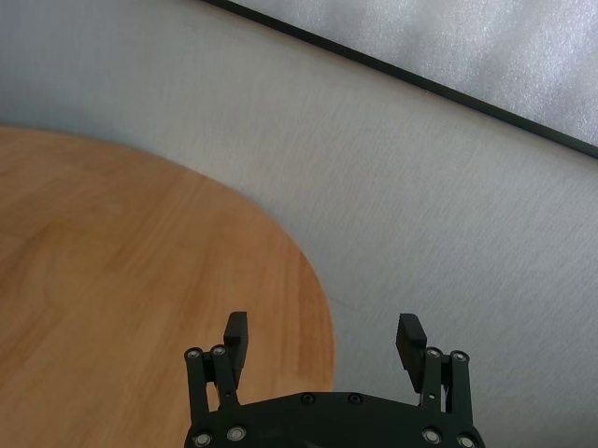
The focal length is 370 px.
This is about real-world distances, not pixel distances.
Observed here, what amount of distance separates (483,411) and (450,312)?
216 millimetres

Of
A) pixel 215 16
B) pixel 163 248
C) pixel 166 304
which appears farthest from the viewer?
pixel 215 16

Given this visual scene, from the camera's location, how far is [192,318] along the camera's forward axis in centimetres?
33.3

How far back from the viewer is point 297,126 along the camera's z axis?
528 millimetres

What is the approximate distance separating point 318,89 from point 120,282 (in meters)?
0.346

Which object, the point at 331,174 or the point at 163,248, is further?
the point at 331,174

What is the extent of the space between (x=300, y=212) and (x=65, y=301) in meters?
0.349

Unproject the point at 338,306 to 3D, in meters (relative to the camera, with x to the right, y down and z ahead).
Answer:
(0.068, 0.137, 0.629)

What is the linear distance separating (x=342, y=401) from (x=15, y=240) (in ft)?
1.200

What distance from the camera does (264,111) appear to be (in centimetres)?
53.2

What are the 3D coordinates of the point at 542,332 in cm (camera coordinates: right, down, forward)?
(37.0, 16.2, 55.5)

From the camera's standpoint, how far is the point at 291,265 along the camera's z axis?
0.457m

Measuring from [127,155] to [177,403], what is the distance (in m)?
0.427

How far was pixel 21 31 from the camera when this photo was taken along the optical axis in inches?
22.83

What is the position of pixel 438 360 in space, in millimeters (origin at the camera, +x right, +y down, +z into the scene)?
(51, 49, 135)

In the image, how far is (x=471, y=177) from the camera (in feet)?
1.619

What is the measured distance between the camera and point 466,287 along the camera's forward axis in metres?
0.557

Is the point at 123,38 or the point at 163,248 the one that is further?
the point at 123,38

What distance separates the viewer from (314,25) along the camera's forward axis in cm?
45.2

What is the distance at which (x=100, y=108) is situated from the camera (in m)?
0.598

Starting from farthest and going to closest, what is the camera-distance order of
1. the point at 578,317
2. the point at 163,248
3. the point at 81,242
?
1. the point at 578,317
2. the point at 163,248
3. the point at 81,242

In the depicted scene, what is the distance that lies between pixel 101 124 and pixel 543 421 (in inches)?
35.30

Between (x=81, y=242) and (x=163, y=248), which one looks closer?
(x=81, y=242)
